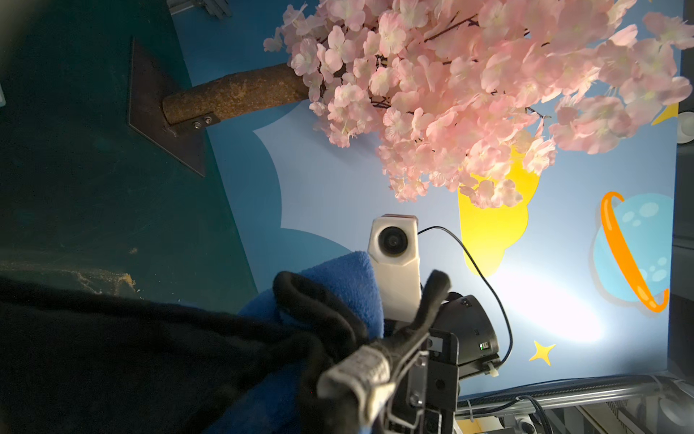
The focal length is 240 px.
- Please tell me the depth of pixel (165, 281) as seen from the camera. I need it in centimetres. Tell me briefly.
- The range from the camera to pixel (165, 281) is 32.5 cm.
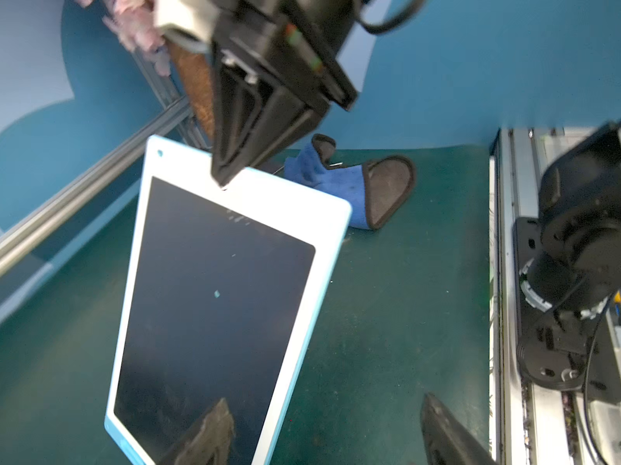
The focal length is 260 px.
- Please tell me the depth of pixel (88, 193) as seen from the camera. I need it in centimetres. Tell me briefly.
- The range from the camera to pixel (88, 193) is 49.8 cm.
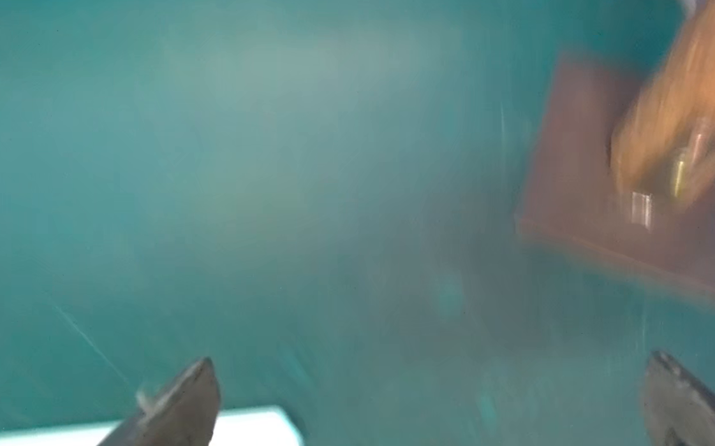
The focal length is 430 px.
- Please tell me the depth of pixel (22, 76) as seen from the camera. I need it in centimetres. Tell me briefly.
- The range from the camera to pixel (22, 76) is 38.5 cm.
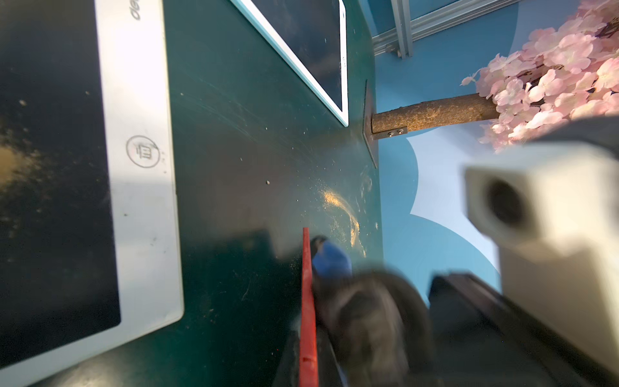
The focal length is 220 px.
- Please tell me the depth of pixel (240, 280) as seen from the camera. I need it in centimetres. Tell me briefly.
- The range from the camera to pixel (240, 280) is 14.9 cm.
